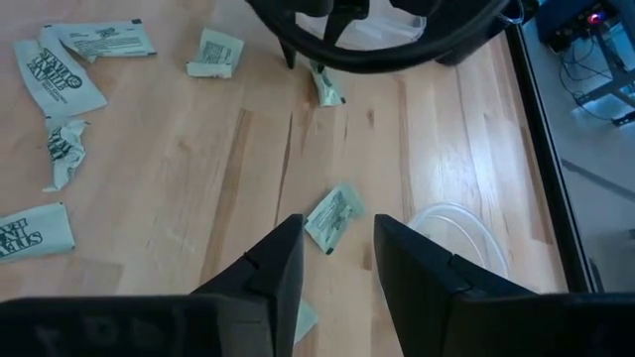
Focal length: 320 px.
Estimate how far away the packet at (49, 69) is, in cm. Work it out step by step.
Real size ≈ 5.8 cm
Edge pixels: (30, 40), (79, 113)
Apparent size = √((79 - 30)² + (113 - 40)²) = 88 px
Depth = focal length × real size / apparent size = 320 × 5.8 / 88 = 21.1 cm
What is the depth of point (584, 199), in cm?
224.4
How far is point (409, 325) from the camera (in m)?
0.078
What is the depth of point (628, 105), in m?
2.941
